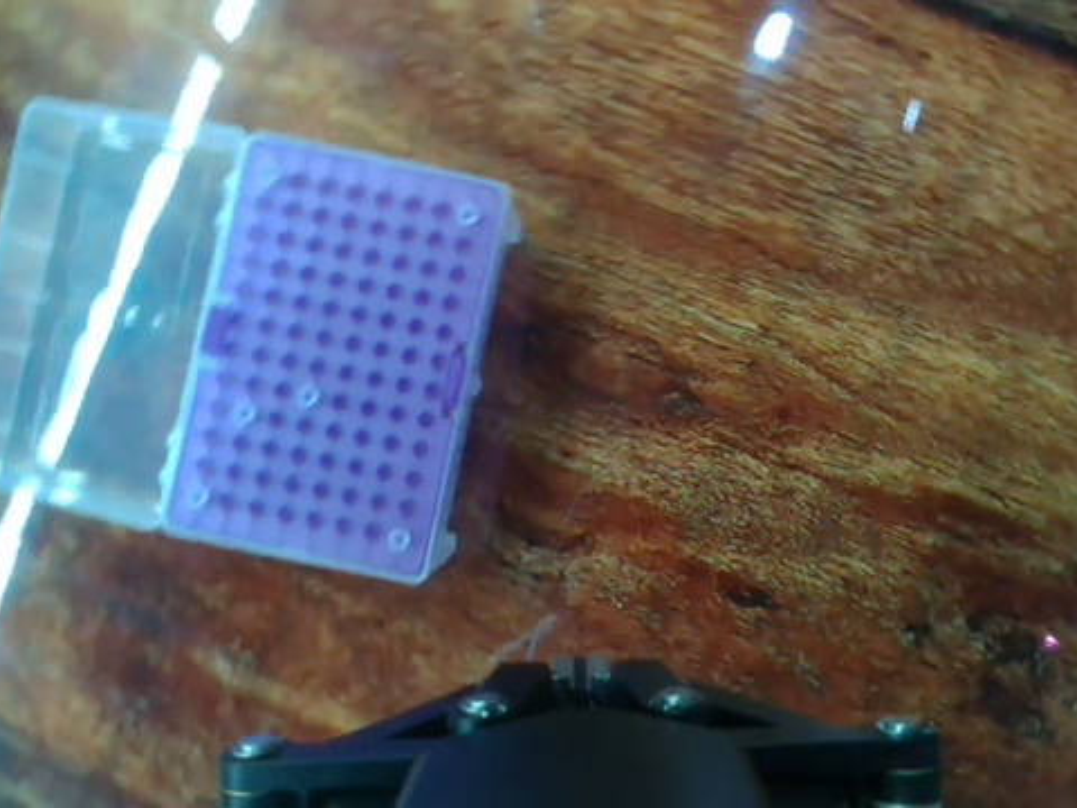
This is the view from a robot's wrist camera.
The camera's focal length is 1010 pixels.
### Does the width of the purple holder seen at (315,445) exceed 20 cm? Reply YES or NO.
NO

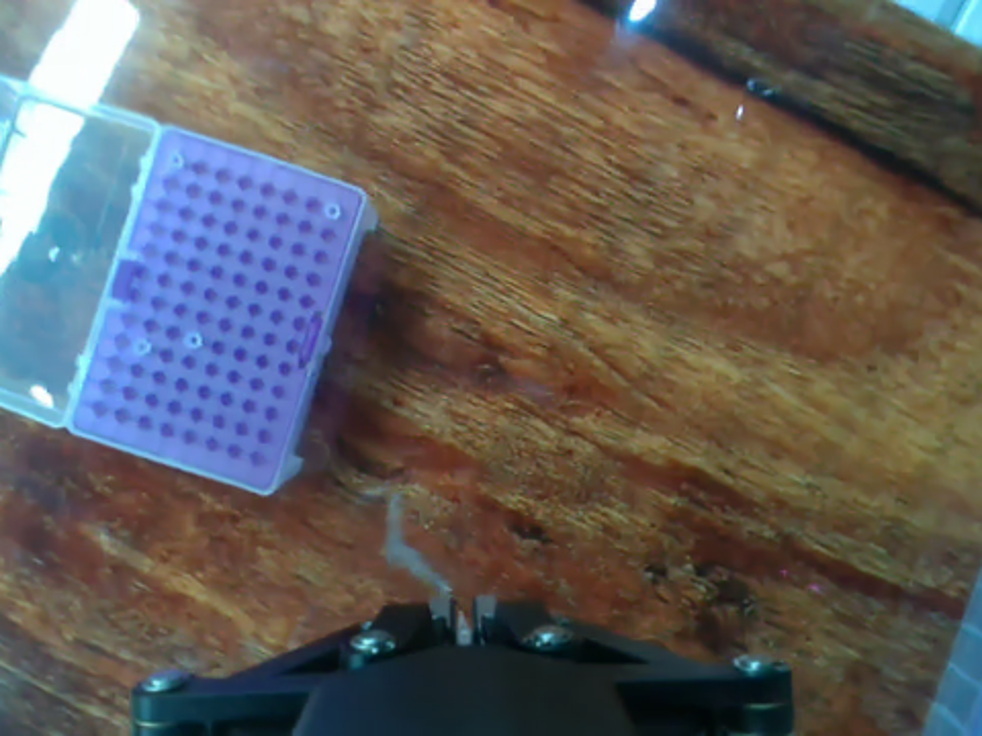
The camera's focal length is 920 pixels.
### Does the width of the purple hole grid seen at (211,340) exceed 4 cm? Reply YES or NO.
YES

